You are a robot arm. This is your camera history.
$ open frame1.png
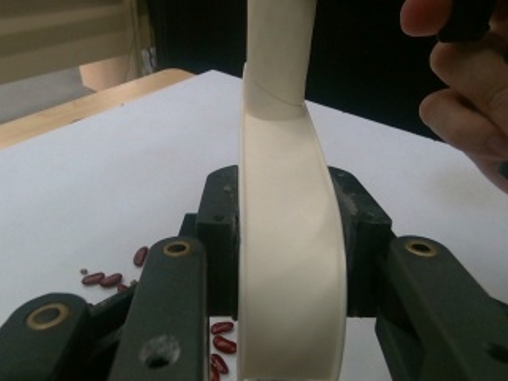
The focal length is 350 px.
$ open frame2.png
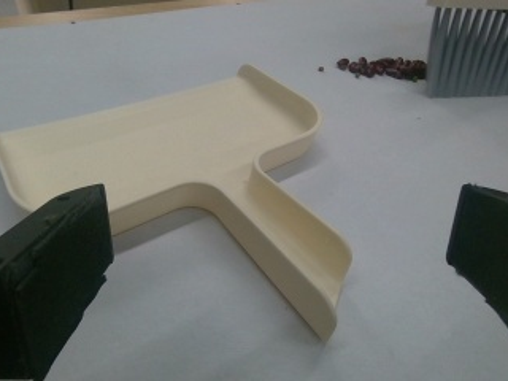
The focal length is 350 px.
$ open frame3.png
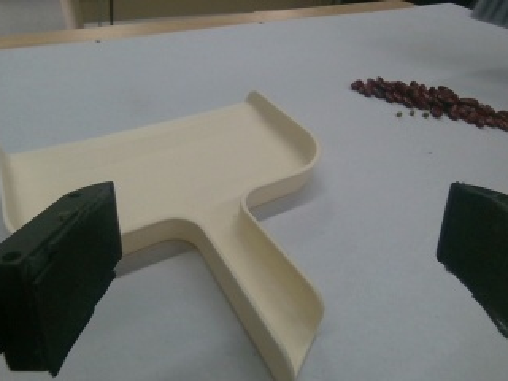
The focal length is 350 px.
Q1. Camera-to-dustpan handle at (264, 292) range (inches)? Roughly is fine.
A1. I'd estimate 6 inches.

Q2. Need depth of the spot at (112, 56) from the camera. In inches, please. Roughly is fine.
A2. I'd say 13 inches.

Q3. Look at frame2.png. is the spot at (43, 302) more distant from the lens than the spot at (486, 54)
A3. Nope

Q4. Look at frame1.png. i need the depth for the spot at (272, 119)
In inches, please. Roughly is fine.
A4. Close to 4 inches.

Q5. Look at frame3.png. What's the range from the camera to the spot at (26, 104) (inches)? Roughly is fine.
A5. Close to 10 inches.

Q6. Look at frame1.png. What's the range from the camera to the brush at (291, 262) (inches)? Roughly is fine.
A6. Looks like 3 inches.

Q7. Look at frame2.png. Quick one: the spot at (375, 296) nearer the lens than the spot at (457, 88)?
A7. Yep

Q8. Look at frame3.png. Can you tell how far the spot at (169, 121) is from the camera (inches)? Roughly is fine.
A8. I'd estimate 10 inches.

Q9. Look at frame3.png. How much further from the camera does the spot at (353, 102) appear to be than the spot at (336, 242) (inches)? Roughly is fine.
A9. Close to 5 inches.

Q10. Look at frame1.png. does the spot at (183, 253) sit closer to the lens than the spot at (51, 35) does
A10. Yep

